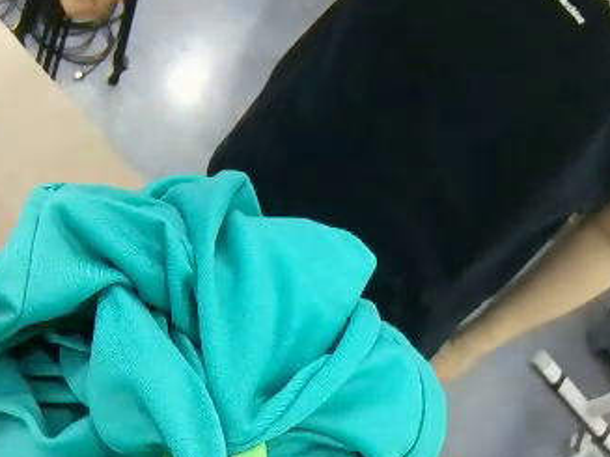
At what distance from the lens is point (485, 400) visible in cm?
184.0

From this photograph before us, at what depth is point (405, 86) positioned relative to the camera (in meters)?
0.544

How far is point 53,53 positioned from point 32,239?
69.93 inches

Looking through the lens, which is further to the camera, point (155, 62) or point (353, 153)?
point (155, 62)

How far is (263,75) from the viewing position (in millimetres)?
2125

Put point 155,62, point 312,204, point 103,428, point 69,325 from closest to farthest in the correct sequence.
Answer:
point 103,428
point 69,325
point 312,204
point 155,62

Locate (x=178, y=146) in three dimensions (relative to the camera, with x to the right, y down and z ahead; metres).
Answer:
(-0.348, -0.228, 1.834)

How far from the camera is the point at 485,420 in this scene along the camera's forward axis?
1.807 meters

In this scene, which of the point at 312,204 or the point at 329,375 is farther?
the point at 312,204

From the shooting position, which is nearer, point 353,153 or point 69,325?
point 69,325

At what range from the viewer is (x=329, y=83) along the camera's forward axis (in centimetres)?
60.6

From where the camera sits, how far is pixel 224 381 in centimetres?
13.0

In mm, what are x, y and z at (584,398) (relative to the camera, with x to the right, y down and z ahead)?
(913, 543, 2032)

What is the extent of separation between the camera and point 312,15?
241.2 cm

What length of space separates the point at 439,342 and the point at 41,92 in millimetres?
480

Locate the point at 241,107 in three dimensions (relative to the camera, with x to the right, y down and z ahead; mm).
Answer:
(-191, -365, 2010)

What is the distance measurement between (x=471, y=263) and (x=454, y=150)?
11.0cm

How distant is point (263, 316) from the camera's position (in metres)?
0.141

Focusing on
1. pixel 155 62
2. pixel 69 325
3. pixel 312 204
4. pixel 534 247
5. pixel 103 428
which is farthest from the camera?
pixel 155 62

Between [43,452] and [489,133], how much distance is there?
439 millimetres

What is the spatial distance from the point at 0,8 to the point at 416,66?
5.542ft

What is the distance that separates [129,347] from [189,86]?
1.916 meters

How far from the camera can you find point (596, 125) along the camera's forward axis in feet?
1.469
